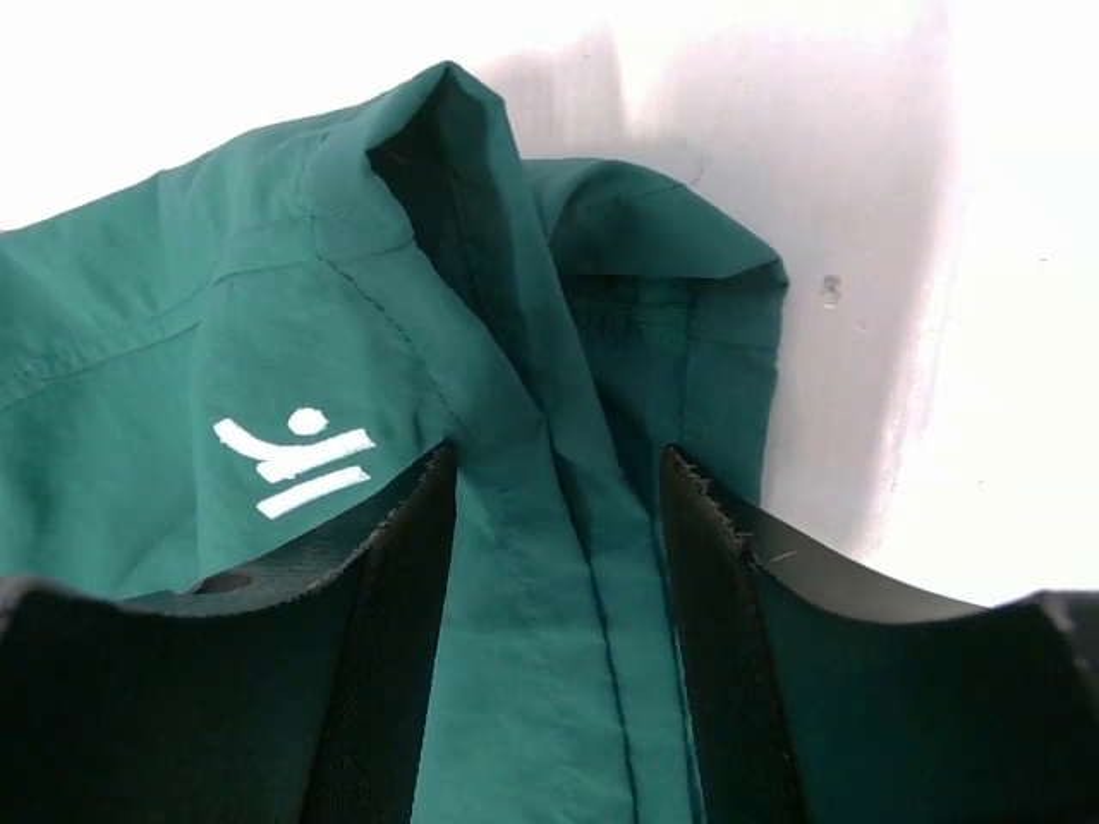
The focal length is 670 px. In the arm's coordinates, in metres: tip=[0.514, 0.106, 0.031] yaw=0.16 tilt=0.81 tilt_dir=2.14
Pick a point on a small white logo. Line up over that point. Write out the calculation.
Small white logo: at (292, 460)
Where the gripper would land: (545, 467)
Gap right in the image ≈ -0.047 m
Gap up in the image ≈ 0.004 m
Image right, in the arm's axes = (cos(yaw), sin(yaw)) = (cos(0.16), sin(0.16)) = (0.987, 0.159)
Image up, in the arm's axes = (-sin(yaw), cos(yaw)) = (-0.159, 0.987)
Move = gap right × image right + gap up × image up = -0.047 × (0.987, 0.159) + 0.004 × (-0.159, 0.987) = (-0.047, -0.004) m
New position = tip + move = (0.514, 0.106) + (-0.047, -0.004) = (0.467, 0.102) m
Length of the move = √((-0.047)² + (-0.004)²) = 0.047 m
Lined up to begin with (within 0.02 m)? 0.047 ≥ 0.02, so no
